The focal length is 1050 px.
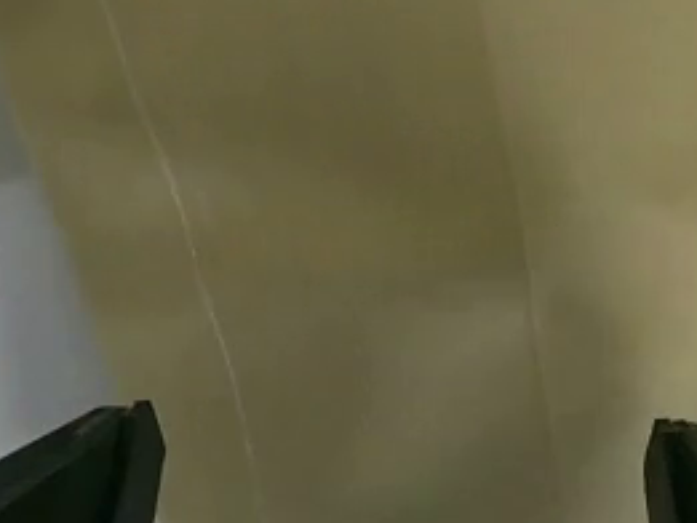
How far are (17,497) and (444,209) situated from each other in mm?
108

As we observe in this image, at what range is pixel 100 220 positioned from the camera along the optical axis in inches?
7.24

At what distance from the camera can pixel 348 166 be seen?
19.1cm

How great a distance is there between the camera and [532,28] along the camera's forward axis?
0.627 feet

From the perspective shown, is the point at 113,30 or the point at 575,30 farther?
the point at 575,30

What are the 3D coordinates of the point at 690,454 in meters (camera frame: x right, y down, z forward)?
(0.044, 0.025, 0.131)

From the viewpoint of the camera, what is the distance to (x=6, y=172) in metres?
0.174

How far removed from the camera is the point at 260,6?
6.89 inches

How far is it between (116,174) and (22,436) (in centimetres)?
5.4

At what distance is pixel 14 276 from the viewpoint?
18.3 cm

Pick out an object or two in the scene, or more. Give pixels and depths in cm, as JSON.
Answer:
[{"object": "mat", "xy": [385, 153], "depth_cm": 19.2}]

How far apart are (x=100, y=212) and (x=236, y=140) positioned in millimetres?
26

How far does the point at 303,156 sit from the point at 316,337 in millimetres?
37

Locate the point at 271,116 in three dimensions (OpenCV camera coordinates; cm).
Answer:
(-1.3, -2.5, 18.4)

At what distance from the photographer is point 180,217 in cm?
18.7

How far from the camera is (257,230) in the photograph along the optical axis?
191 mm
